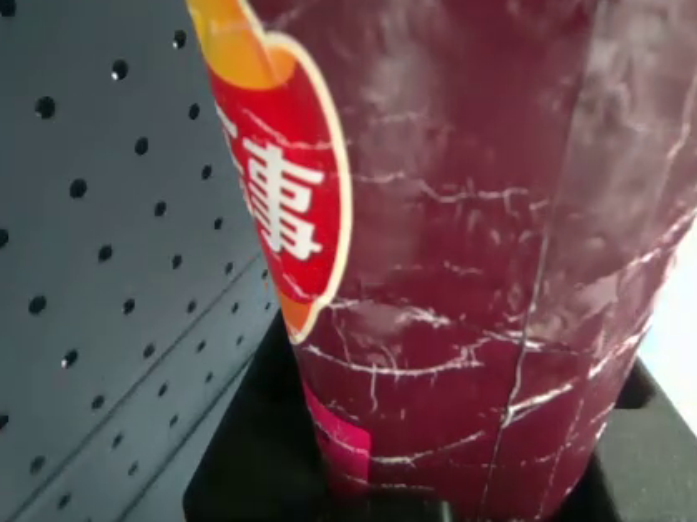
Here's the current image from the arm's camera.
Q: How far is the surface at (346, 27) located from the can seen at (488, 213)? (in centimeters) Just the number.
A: 1.6
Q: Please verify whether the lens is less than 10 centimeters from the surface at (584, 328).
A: Yes.
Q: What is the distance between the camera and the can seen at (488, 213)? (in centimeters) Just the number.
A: 4.0
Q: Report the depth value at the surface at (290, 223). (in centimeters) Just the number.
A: 4.7
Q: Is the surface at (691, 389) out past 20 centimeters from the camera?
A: Yes.
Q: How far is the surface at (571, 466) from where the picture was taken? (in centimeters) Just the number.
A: 6.3
